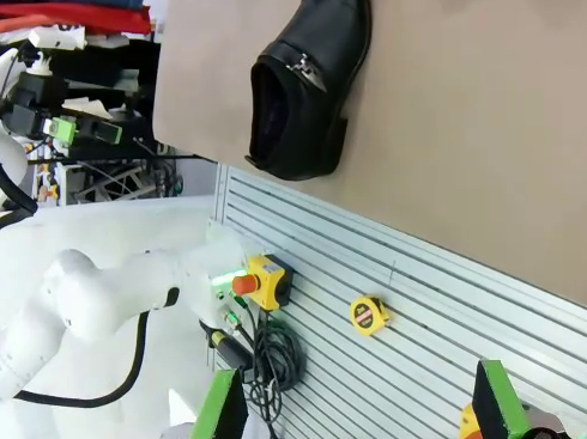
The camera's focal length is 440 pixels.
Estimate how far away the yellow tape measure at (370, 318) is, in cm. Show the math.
Physical span ≈ 5.6 cm
Edges: (358, 299), (378, 329)
Span in the image = √((378 - 358)² + (329 - 299)²) = 36 px
Distance = focal length · physical span / span in the image = 440 · 5.6 / 36 = 68.4 cm
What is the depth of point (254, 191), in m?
0.86
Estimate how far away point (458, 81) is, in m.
0.38
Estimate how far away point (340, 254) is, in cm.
70.9
